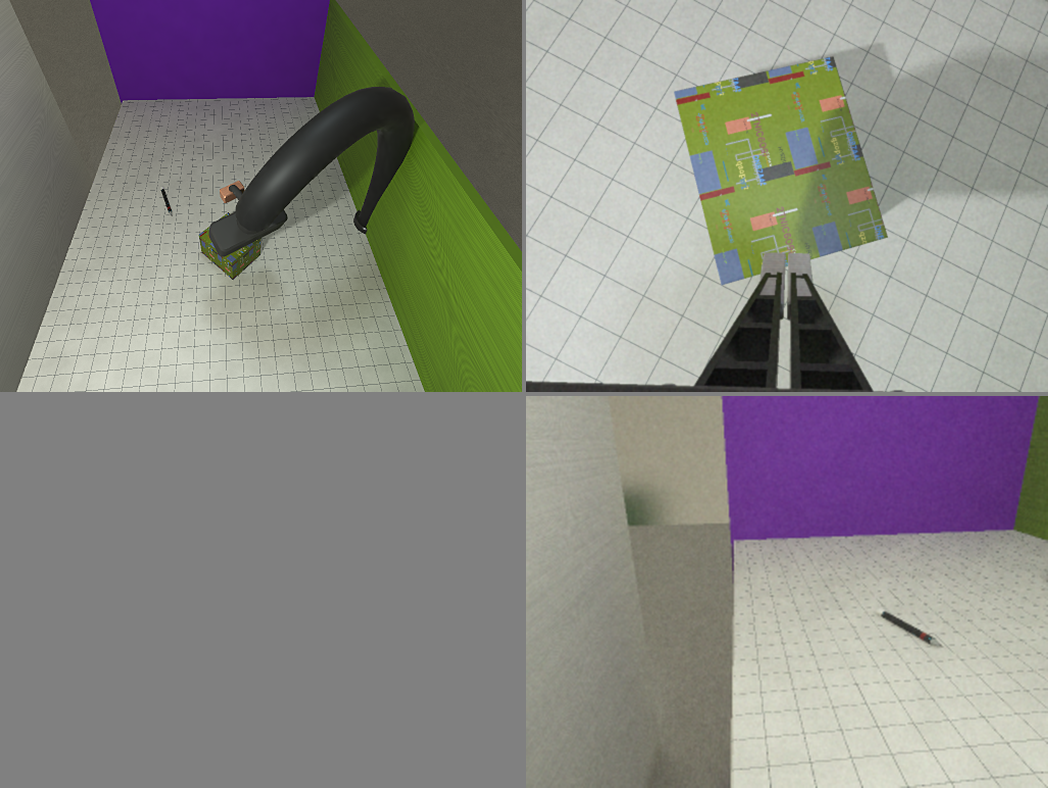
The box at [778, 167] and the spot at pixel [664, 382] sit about 19.0 cm from each other.
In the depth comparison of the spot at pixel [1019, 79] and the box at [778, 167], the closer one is the box at [778, 167].
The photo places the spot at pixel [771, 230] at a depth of 18.3 cm.
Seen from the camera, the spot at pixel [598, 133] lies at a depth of 26.2 cm.
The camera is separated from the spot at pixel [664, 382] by 24.3 cm.
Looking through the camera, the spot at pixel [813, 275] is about 26.1 cm away.
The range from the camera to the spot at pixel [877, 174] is 27.5 cm.
